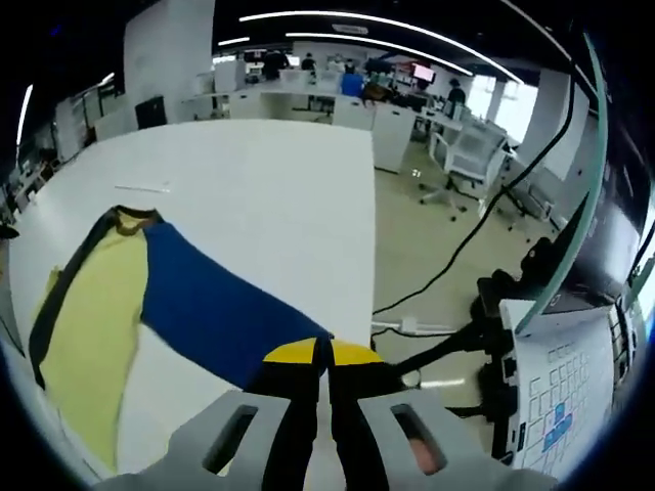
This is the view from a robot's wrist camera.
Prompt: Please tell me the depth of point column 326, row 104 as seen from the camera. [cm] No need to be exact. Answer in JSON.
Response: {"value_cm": 371}

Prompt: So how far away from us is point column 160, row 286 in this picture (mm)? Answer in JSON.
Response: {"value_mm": 233}

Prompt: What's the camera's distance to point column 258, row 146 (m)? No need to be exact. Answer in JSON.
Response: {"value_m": 0.58}

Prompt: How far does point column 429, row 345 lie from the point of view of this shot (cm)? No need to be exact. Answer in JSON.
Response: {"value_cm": 102}

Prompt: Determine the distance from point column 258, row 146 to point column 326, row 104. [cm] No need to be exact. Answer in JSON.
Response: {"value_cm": 404}

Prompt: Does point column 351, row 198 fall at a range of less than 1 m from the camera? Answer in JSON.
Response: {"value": true}

